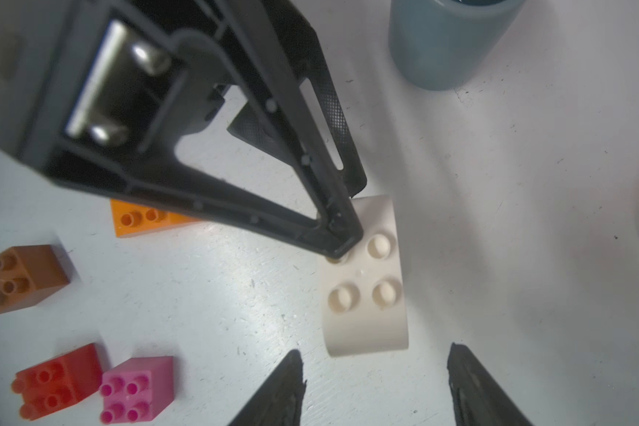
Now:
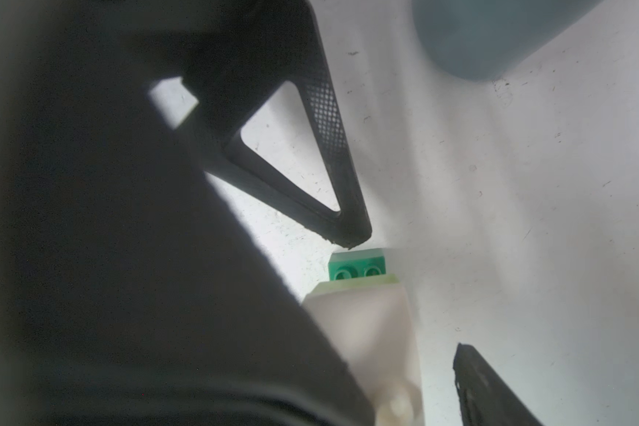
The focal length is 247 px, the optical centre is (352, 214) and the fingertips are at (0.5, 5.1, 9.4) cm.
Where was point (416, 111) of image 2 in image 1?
[399, 117]
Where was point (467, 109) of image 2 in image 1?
[438, 112]
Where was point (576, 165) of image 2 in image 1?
[532, 148]
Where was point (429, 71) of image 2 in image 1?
[406, 88]
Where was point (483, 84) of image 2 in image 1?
[448, 93]
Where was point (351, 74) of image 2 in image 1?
[349, 95]
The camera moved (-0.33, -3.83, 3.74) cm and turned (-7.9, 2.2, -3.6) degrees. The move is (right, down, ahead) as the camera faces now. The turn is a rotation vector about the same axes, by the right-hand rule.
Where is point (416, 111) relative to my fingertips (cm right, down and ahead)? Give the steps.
Match in image 1: (399, 117)
Lens distortion: small
Corrected for the turn = (399, 117) rotated by (7.9, -2.2, 3.6) degrees = (399, 79)
Parallax in y = 79 - 111 = -32 px
Pixels from centre = 79 - 214 = -135 px
Depth = (focal length · move down - pixels from centre · move ahead) / parallax = (247 · (-3.83) - (-135) · 3.74) / (-32) = (-946.01 - (-504.9)) / (-32) = -441.11 / (-32) = 13.8 cm
Right of the camera ≈ 3.5 cm
Down from the camera ≈ -5.4 cm
Offset = (right, down, depth) - fingertips = (3.5, -5.4, 13.8) - (0.5, 5.1, 9.4) = (3.0, -10.5, 4.4) cm
Would the fingertips close on that exact spot? no
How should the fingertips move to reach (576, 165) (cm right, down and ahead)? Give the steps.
Match in image 1: (532, 148)
Lens distortion: small
Corrected for the turn = (532, 148) rotated by (7.9, -2.2, 3.6) degrees = (530, 124)
Parallax in x = 530 - 576 = -46 px
Pixels from centre = 530 - 352 = 178 px
Depth = (focal length · move right - pixels from centre · move ahead) / parallax = (247 · (-0.33) - 178 · 3.74) / (-46) = (-81.51 - 665.72) / (-46) = -747.23 / (-46) = 16.2 cm
Right of the camera = (x - centre x) · depth / focal length = (576 - 352) · 16.2 / 247 = 14.7 cm
Down from the camera = (y - centre y) · depth / focal length = (165 - 214) · 16.2 / 247 = -3.2 cm
Offset = (right, down, depth) - fingertips = (14.7, -3.2, 16.2) - (0.5, 5.1, 9.4) = (14.2, -8.3, 6.8) cm
Would the fingertips close on that exact spot? no
